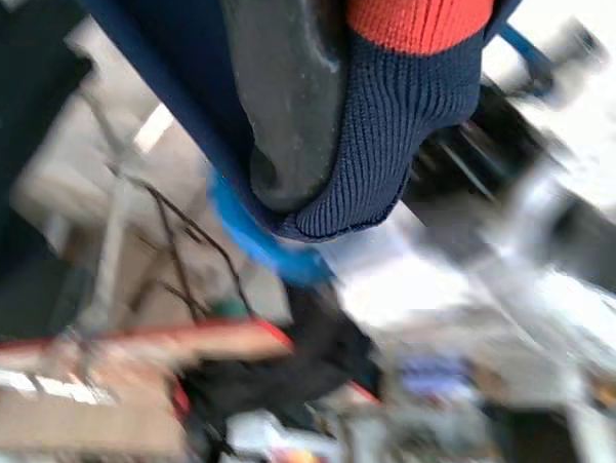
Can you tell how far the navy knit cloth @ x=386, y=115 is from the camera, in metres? 0.069 metres
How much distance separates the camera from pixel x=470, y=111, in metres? 0.070 metres
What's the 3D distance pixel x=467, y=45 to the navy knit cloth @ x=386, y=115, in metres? 0.016 metres
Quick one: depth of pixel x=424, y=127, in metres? 0.069 metres
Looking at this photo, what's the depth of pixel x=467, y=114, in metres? 0.069 metres
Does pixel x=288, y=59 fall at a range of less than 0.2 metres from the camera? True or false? true
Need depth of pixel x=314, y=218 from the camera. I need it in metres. 0.079 metres
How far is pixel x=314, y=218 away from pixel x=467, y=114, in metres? 0.033 metres
